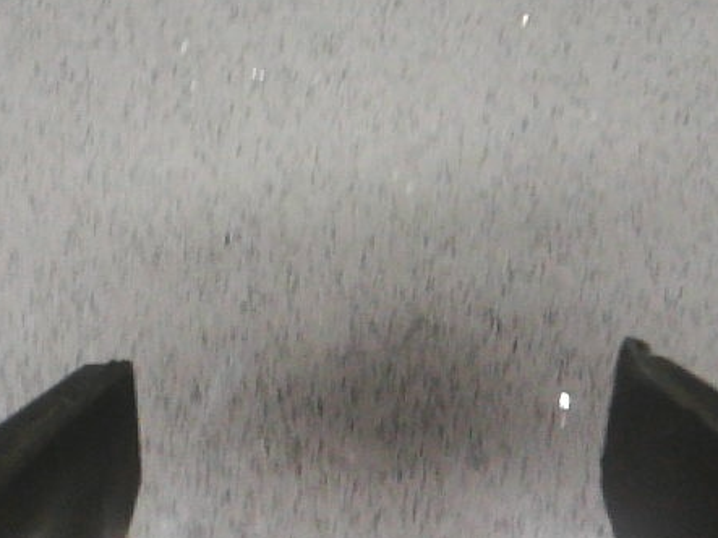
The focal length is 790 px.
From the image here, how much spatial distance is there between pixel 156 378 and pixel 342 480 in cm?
8.0

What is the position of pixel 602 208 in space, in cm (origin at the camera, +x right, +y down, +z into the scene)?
(9.4, -2.4, 30.6)

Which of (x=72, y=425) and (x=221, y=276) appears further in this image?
(x=221, y=276)

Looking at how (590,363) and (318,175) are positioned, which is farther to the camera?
(318,175)

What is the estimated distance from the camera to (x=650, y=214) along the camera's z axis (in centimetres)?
30.4

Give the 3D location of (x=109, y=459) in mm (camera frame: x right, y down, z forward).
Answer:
(-31, 23, 101)

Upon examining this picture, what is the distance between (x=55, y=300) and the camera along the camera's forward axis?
1.028 ft

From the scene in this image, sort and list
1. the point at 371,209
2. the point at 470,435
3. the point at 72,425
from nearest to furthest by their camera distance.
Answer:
the point at 72,425 → the point at 470,435 → the point at 371,209

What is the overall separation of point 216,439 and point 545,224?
0.486 ft

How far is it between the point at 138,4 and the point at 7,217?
0.347 ft

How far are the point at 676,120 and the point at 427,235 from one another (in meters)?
0.109

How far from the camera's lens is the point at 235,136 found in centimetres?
32.3

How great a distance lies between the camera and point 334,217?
313 millimetres

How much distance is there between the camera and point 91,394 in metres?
0.098

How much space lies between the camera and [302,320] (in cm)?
30.5

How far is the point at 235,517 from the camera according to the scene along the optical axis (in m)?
0.291

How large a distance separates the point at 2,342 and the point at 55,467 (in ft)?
0.810

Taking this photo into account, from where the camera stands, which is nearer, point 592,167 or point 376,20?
point 592,167

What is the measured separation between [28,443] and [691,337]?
0.853 feet

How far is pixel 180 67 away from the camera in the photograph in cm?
33.2

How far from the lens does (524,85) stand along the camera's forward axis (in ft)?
1.047

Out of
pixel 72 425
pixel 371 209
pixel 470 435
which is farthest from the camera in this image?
pixel 371 209

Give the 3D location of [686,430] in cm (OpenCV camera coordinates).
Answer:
(3.7, 1.8, 9.2)
